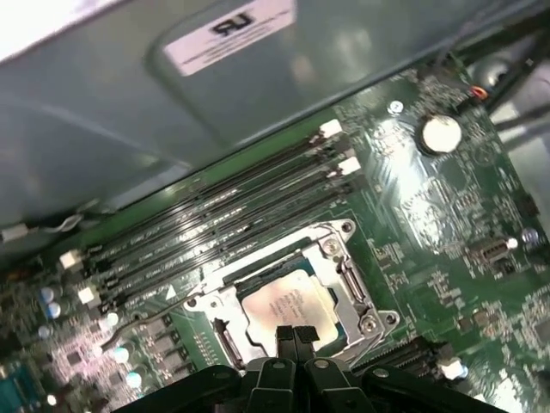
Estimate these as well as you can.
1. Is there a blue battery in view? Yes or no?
No.
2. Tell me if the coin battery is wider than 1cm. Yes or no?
Yes.
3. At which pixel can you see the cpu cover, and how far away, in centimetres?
<348, 277>, 18.0cm
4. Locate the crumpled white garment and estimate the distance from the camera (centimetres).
Can't see any crumpled white garment.
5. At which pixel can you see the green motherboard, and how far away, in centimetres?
<430, 224>, 18.5cm
